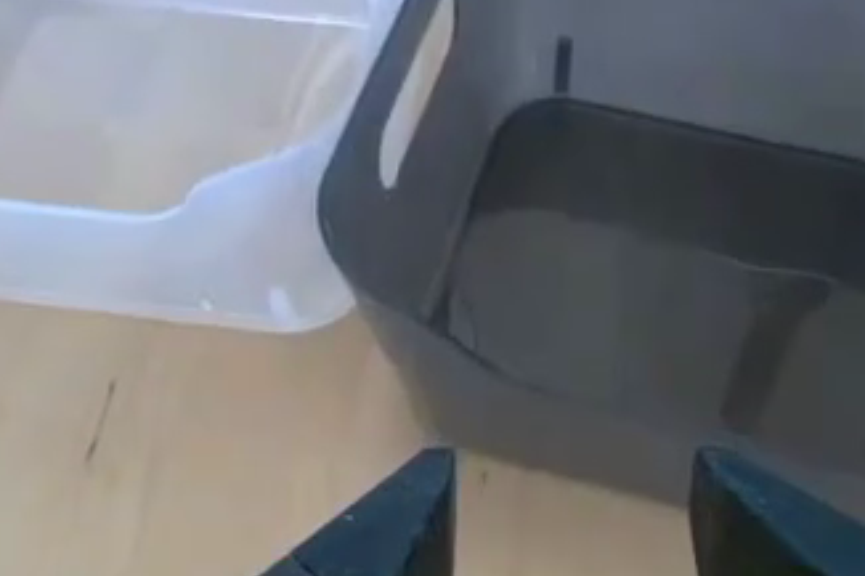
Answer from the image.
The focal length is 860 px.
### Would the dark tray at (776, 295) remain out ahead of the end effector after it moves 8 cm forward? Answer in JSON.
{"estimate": true}

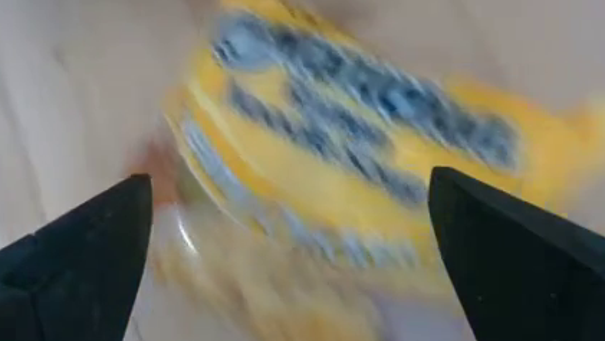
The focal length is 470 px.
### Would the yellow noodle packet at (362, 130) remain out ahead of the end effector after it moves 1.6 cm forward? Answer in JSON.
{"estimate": true}

